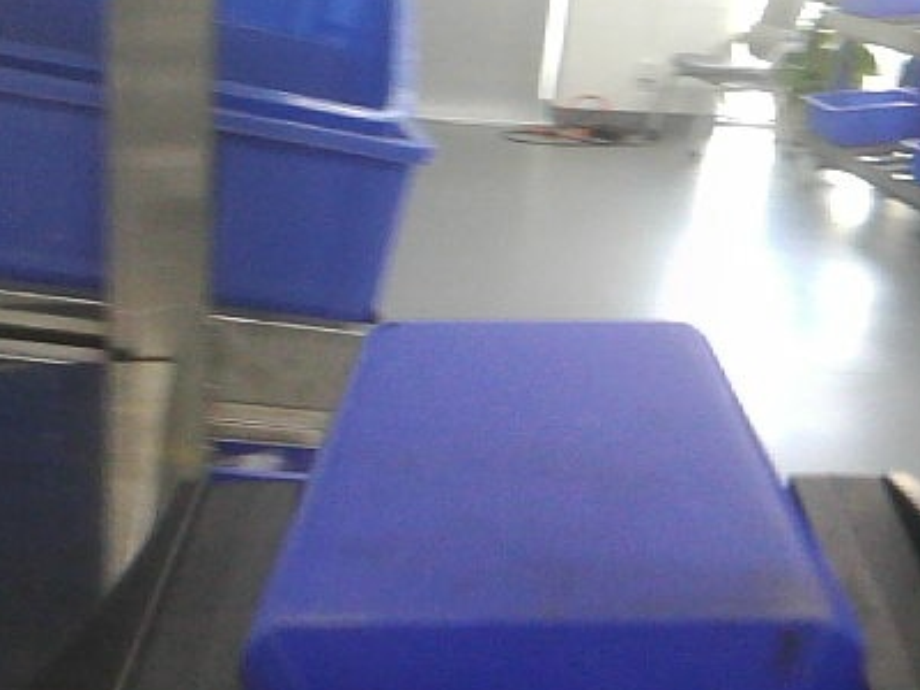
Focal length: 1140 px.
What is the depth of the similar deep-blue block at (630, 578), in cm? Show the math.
Actual span ≈ 3.9 cm
Opposite edges: (270, 578), (831, 578)
Apparent span = 831 - 270 = 561 px
Depth = focal length × actual span / apparent span = 1140 × 3.9 / 561 = 7.9 cm
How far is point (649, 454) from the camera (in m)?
0.097
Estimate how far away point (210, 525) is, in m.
0.102
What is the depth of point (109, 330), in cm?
79.5
